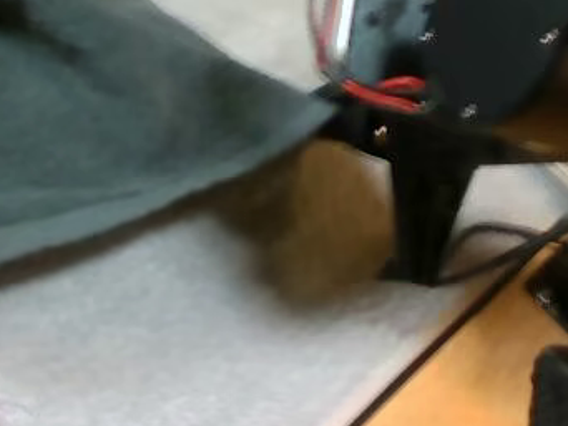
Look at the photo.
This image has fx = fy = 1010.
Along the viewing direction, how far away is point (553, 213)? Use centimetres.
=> 52.3 cm
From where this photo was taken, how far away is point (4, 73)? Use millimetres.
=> 410 mm
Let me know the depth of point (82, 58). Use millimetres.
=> 425 mm
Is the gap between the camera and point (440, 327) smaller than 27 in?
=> yes
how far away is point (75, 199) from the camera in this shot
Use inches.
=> 15.0 in
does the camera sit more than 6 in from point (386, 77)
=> yes
